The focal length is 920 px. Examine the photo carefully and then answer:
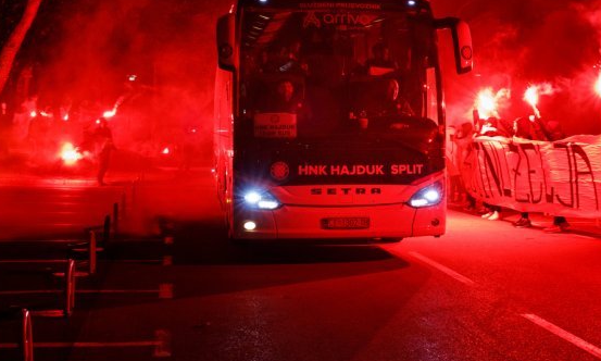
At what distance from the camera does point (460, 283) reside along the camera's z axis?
10.1 meters

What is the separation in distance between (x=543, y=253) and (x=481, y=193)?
6.43 metres

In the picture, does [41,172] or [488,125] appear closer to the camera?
[488,125]

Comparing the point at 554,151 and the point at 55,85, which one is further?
the point at 55,85

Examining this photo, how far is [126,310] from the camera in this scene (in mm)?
8823

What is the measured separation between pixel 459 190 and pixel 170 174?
68.7ft

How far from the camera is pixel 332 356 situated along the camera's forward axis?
687 centimetres

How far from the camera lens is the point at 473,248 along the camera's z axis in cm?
1316

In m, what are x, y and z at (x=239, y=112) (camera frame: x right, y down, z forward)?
(-0.76, -0.85, 11.52)

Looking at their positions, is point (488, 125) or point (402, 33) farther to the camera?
point (488, 125)

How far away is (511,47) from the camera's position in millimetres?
38967

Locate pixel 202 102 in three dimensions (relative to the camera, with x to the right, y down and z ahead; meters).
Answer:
(-6.43, -5.16, 61.12)

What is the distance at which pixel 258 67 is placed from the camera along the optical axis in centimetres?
1161

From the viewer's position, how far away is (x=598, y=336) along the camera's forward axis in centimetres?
727

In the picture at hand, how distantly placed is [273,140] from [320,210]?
103 centimetres

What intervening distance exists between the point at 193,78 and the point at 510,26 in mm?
20679

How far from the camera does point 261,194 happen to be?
11345 millimetres

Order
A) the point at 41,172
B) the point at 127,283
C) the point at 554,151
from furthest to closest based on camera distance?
1. the point at 41,172
2. the point at 554,151
3. the point at 127,283

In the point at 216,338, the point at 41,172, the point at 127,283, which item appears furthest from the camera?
the point at 41,172

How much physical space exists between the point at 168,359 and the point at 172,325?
1.24 meters

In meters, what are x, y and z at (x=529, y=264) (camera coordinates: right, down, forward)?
(2.88, 1.06, 11.38)

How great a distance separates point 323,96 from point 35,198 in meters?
14.5

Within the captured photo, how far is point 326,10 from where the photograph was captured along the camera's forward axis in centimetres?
1174
